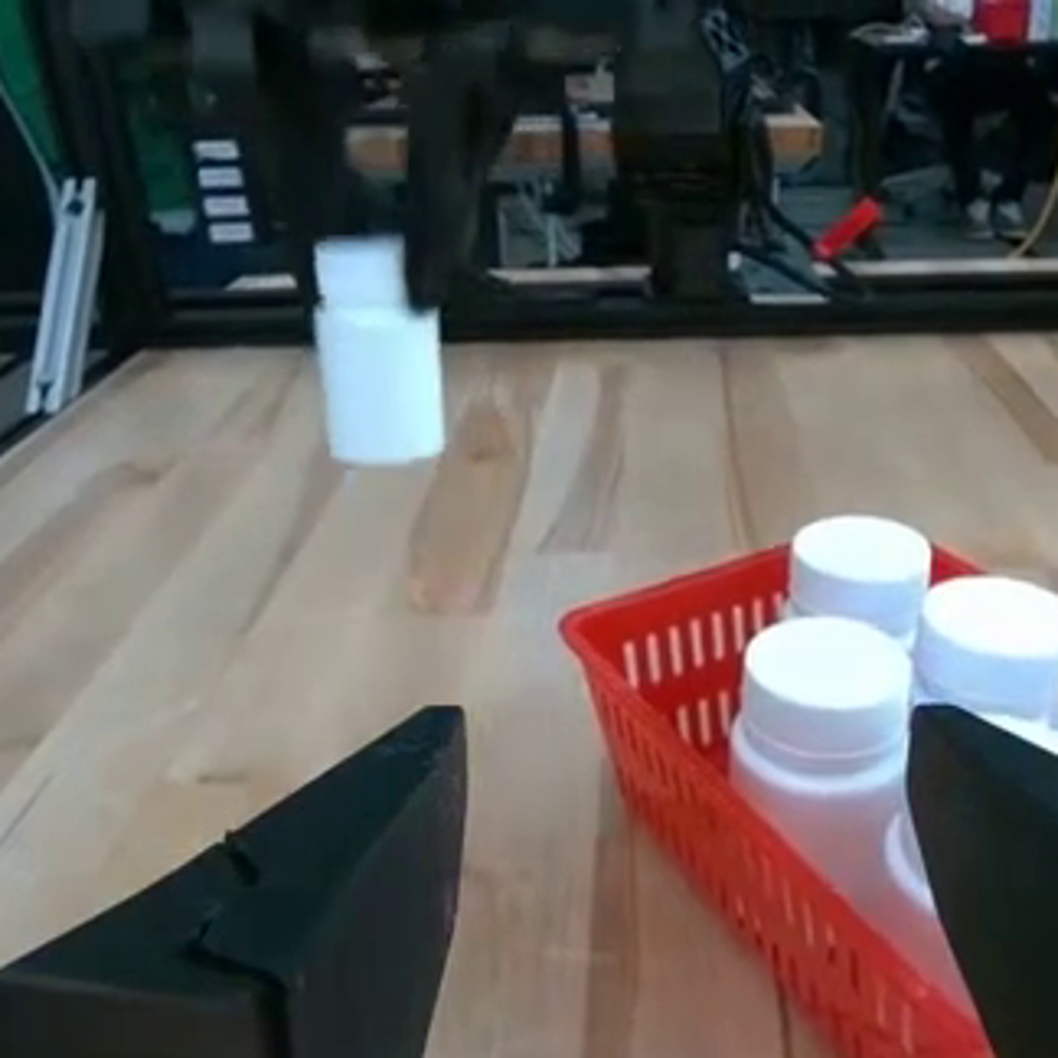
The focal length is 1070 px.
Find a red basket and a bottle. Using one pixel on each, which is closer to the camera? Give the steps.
Red basket: pixel (657, 638), depth ≈ 29.1 cm
Bottle: pixel (380, 341), depth ≈ 34.6 cm
Compare the depths: 29.1 < 34.6
Answer: red basket
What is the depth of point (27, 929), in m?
0.266
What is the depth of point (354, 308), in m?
0.343
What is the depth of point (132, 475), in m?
0.513
